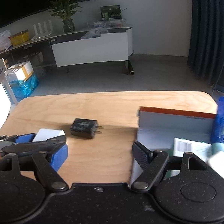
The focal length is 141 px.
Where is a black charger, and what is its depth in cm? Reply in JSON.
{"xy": [83, 128], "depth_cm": 25.1}
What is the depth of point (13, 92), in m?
1.062
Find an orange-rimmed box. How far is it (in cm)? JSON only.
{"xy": [174, 124], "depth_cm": 22.6}
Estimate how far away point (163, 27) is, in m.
1.135
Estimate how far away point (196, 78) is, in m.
1.073
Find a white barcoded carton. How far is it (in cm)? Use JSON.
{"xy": [185, 146], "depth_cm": 17.5}
